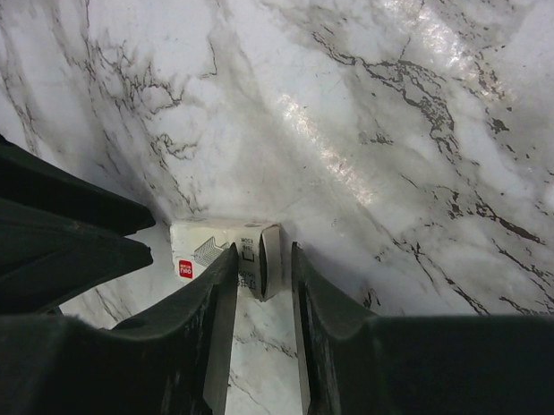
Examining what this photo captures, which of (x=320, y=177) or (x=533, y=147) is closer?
(x=533, y=147)

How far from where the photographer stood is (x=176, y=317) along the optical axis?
0.078 m

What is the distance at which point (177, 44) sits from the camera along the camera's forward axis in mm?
172

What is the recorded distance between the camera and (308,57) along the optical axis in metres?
0.136

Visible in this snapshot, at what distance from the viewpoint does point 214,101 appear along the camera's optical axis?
6.48 inches

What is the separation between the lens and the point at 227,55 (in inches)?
6.17

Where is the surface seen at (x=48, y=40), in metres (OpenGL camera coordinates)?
(-0.154, 0.112, -0.236)

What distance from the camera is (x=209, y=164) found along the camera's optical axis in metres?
0.173

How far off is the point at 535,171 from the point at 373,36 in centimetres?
6.8

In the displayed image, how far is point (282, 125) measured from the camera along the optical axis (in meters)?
0.147

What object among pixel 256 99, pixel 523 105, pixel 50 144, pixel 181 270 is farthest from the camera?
pixel 50 144

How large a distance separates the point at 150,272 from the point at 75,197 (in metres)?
0.061

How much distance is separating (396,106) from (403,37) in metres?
0.022

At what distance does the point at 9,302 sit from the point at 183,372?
5.24 inches

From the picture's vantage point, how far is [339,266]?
14.2cm

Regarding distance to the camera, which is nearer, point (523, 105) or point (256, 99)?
point (523, 105)

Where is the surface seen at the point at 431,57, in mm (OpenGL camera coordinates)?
(50, 48, -113)

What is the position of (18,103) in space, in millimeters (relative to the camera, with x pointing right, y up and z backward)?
(-203, 82, -274)

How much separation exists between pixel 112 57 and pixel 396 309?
0.657ft

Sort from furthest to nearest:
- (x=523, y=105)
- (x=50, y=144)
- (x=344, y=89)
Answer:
(x=50, y=144) → (x=344, y=89) → (x=523, y=105)

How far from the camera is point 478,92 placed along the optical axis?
10.7cm

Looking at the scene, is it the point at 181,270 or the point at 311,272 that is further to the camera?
the point at 181,270

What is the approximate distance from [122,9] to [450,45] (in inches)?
6.69
